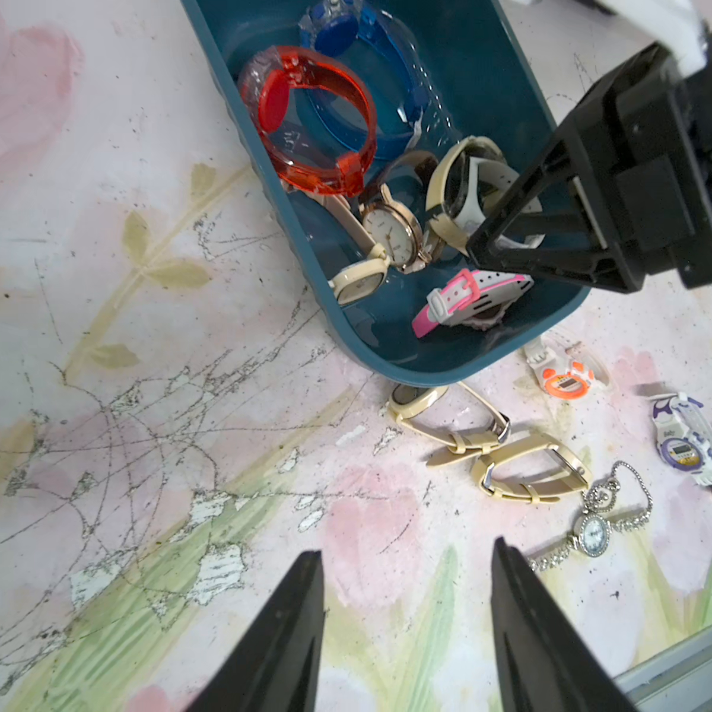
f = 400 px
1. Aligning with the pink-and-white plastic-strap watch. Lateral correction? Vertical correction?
Right by 4.2 centimetres, then up by 1.3 centimetres
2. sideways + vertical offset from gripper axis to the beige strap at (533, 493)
Right by 7.7 centimetres, then down by 9.8 centimetres
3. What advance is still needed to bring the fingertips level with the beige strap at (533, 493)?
11.9 centimetres
